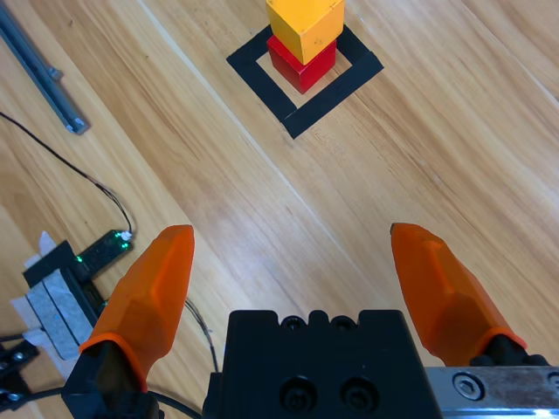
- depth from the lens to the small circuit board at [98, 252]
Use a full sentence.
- The camera is separated from the small circuit board at [98, 252] by 307 mm.
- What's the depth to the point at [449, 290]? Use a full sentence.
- The estimated depth of the point at [449, 290] from the camera is 102 mm.
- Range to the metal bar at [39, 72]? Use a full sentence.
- The range from the camera to the metal bar at [39, 72] is 324 mm.
